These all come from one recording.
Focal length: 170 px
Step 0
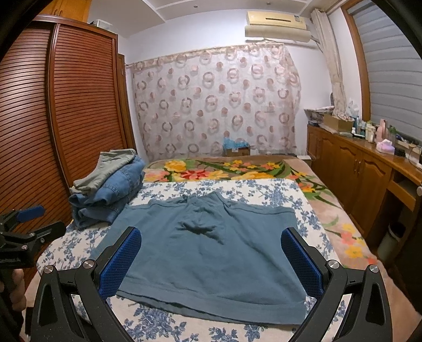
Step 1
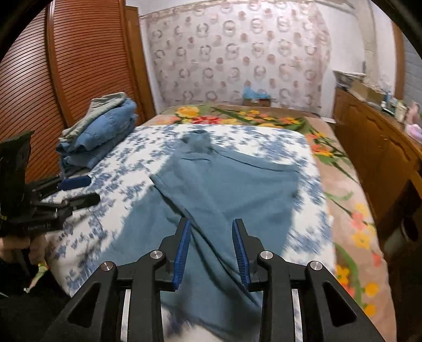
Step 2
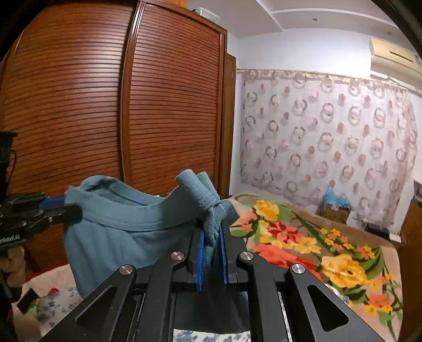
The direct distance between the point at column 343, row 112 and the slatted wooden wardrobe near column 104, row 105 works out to 2.0 m.
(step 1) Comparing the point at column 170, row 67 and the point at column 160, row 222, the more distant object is the point at column 170, row 67.
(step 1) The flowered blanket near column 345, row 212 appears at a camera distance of 0.5 m.
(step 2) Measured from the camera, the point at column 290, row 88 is 1.7 m away.
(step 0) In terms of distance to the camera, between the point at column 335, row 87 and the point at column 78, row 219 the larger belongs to the point at column 335, row 87.
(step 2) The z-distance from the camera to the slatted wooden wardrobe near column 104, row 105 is 0.6 m.
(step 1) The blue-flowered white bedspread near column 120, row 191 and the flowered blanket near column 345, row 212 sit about 0.7 m from each other.
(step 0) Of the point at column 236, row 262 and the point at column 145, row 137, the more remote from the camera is the point at column 145, row 137.
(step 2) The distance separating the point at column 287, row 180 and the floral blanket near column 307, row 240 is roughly 1.1 m.
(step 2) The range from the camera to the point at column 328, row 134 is 1.5 m.
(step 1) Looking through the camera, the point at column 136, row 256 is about 0.2 m away.
